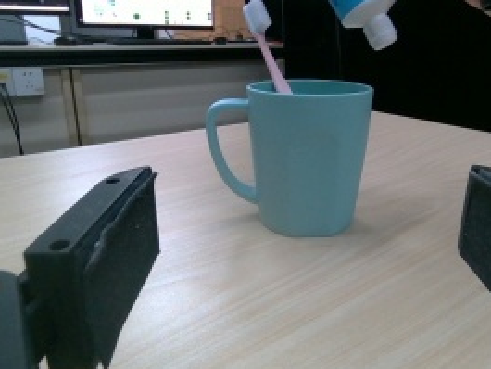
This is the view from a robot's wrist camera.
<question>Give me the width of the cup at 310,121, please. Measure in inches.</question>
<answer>roughly 4.3 in</answer>
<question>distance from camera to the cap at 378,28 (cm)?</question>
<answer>That's 26.1 cm.</answer>
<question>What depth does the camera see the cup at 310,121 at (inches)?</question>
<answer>That's 9.7 in.</answer>
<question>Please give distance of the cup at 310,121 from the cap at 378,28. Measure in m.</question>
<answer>Roughly 0.078 m.</answer>
